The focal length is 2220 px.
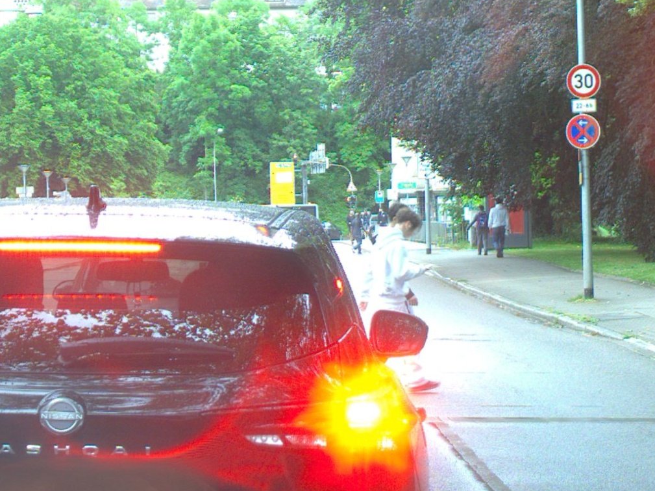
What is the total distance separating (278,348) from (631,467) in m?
9.80

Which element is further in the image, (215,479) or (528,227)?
(528,227)

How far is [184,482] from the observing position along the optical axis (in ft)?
16.9

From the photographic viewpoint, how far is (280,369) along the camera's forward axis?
5.15 metres

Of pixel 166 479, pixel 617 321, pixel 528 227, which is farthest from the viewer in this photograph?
pixel 528 227

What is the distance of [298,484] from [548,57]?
1820 inches

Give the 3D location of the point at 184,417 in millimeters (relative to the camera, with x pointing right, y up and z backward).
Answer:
(-331, -397, -5149)

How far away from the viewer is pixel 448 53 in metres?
63.3

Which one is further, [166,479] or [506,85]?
[506,85]

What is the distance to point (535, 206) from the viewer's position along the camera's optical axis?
6969 cm

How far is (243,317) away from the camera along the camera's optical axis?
547cm

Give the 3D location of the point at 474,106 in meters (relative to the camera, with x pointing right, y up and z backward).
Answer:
(3.63, 3.41, -55.04)

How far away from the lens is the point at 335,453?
5.22m

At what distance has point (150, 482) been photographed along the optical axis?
5144 millimetres

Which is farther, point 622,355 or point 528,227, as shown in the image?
point 528,227

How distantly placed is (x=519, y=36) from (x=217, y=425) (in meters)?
50.0

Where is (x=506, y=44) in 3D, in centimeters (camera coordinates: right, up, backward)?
(433, 485, -5420)

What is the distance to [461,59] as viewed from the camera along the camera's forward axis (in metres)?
57.2

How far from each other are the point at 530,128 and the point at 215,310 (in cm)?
5269

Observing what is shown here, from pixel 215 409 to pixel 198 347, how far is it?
0.15 metres

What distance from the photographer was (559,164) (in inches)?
2583

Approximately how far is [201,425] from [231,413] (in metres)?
0.07

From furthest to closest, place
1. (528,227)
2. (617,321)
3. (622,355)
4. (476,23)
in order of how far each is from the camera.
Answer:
1. (528,227)
2. (476,23)
3. (617,321)
4. (622,355)
